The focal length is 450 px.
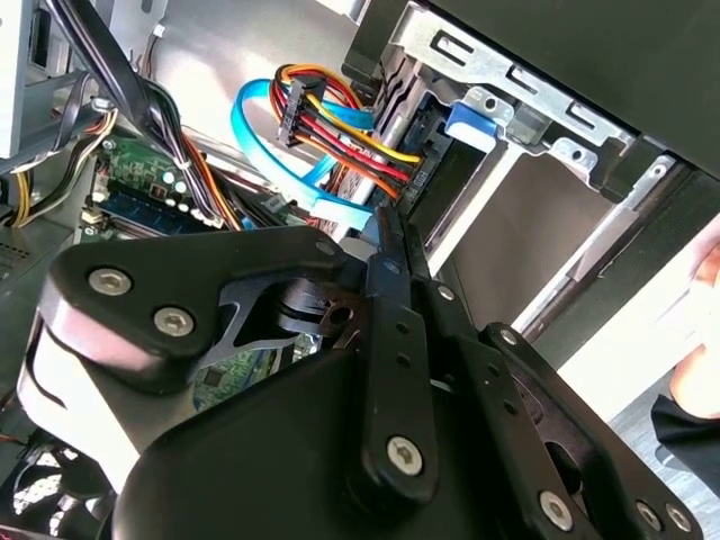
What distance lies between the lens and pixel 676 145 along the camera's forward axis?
13.4 cm

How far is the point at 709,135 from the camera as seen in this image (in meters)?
0.132

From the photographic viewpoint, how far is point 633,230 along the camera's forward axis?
15.1cm

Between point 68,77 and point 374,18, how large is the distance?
0.615ft

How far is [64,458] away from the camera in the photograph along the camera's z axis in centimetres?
34.2

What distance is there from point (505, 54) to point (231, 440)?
12.0 centimetres

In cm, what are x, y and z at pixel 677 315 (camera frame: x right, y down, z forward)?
(28.1, 4.2, 38.7)

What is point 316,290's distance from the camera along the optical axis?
4.33 inches

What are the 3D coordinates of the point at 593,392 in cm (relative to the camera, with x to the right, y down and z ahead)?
(23.3, 12.4, 43.8)

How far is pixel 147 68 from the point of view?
28.0 cm

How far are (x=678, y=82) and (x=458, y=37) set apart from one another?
6.4 centimetres

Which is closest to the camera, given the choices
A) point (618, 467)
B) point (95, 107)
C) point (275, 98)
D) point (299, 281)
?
point (618, 467)

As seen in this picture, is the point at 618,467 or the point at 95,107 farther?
the point at 95,107

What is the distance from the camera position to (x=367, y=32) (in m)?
0.122

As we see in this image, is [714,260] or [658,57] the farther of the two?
[714,260]

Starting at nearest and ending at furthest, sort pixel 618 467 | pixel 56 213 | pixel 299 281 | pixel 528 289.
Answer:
pixel 618 467 → pixel 299 281 → pixel 528 289 → pixel 56 213

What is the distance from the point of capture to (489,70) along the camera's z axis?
0.417 feet

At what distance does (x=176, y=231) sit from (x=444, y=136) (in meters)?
0.217

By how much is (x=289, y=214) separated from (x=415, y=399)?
224 mm

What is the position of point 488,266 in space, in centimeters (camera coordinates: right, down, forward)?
(7.7, -0.1, 26.5)

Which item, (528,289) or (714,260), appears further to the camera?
(714,260)

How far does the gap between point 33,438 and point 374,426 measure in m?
0.390

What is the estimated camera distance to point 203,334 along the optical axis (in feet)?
0.241
